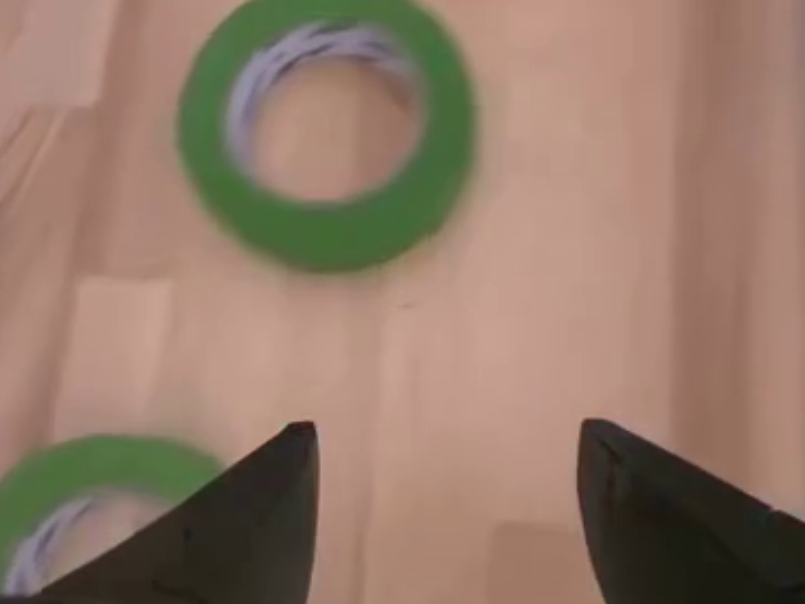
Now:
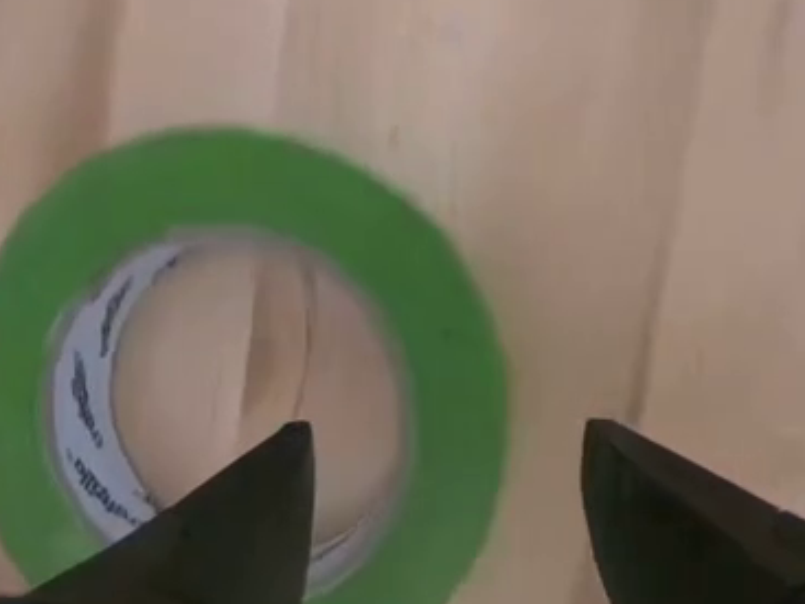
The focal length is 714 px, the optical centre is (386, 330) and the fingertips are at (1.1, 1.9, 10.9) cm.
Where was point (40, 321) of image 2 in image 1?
[0, 548]
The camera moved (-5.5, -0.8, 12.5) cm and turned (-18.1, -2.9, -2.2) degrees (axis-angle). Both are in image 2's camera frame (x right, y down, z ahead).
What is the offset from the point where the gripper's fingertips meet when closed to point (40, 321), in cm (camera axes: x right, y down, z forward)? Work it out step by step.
In image 1: (0, 548)
Lens distortion: small, but there's too little parallax to triangulate reliably
Depth ≈ 15.0 cm
Right of the camera = (x − centre x) × depth ÷ focal length = (40 − 386) × 15.0 ÷ 714 = -7.3 cm
Down from the camera = (y − centre y) × depth ÷ focal length = (321 − 330) × 15.0 ÷ 714 = -0.2 cm
From the fingertips = (right, down, depth) − fingertips = (-7.3, -0.2, 15.0) − (1.1, 1.9, 10.9) = (-8.4, -2.1, 4.1) cm
Between the fingers? no
